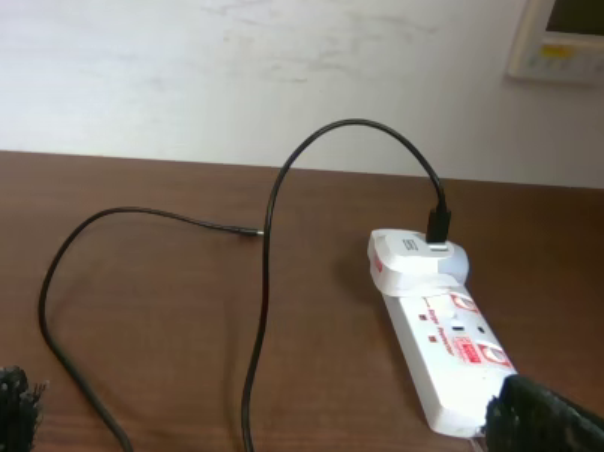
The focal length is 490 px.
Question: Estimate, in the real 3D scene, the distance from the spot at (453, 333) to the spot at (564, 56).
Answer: 41.1 centimetres

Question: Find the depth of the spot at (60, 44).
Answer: 52.0 centimetres

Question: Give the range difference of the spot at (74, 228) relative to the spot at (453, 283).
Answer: 6.8 centimetres

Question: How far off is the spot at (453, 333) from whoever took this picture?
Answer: 34.8 centimetres

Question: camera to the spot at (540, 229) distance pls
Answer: 56.4 centimetres

